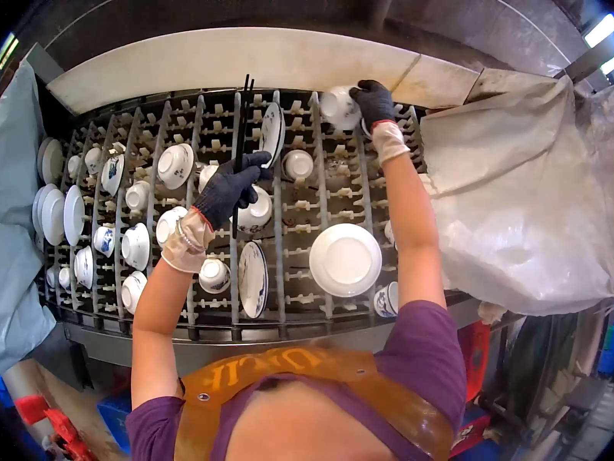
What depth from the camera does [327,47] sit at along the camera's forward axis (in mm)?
361

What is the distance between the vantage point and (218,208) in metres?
0.328

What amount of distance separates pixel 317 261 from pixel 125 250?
0.445 m

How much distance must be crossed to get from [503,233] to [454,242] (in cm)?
15.5

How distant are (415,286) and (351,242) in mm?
205

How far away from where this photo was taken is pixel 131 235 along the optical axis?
0.424 meters

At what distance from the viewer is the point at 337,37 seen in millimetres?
337

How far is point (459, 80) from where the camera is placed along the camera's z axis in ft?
1.421

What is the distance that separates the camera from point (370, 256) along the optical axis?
486 mm

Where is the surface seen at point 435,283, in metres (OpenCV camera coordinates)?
(0.183, 0.076, 0.296)

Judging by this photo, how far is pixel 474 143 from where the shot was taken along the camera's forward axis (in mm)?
494

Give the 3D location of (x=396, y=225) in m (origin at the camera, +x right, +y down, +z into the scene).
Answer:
(0.149, -0.008, 0.376)

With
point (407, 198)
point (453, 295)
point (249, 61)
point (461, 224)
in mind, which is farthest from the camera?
point (453, 295)

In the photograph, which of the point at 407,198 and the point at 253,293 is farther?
the point at 253,293

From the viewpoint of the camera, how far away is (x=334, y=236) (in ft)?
1.635

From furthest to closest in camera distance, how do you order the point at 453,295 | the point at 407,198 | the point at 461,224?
the point at 453,295 → the point at 461,224 → the point at 407,198

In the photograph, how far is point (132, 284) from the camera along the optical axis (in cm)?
40.9

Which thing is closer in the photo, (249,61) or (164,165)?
(249,61)

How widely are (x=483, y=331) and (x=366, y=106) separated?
831mm

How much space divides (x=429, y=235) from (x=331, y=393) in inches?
10.46

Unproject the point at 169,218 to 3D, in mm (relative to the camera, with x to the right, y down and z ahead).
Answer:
(-294, -26, 443)

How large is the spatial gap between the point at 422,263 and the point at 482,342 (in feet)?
2.160

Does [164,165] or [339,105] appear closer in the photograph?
[339,105]
